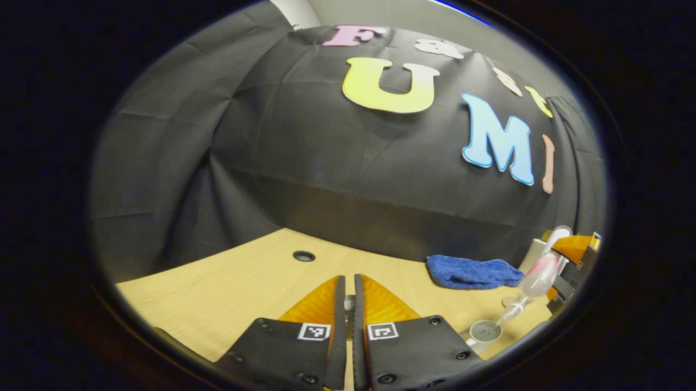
how far the creased black cloth wall at pixel (272,162) from point (263,115)
Give it in cm. Round it. Answer in JSON.
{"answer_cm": 22}

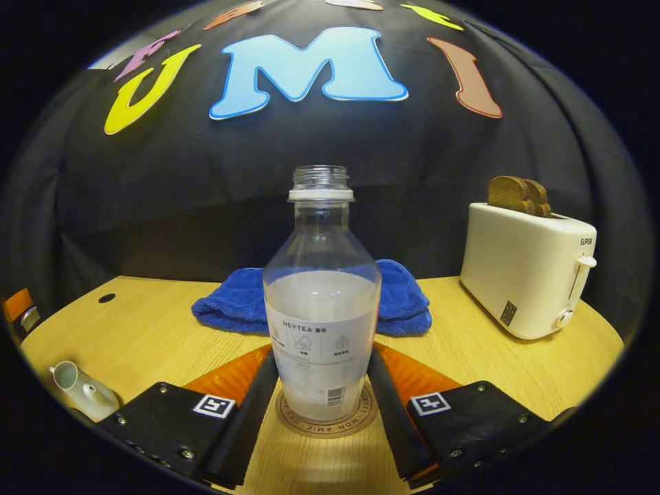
how far point (166,158) from point (284,265)
Give it in cm. Round it. Answer in JSON.
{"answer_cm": 42}

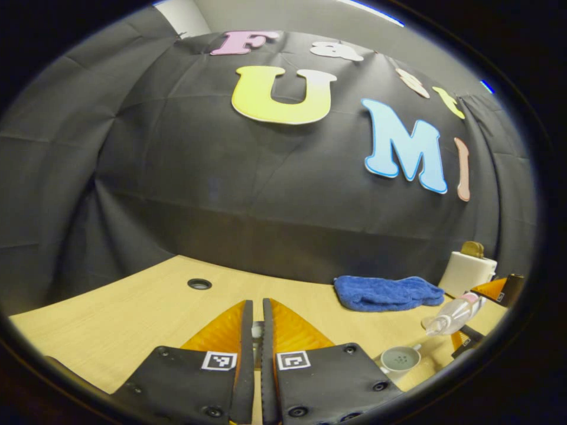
how far point (257,141) from the crumpled blue cloth at pixel (387,293)
Give it in cm. Round it. Answer in JSON.
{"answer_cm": 60}

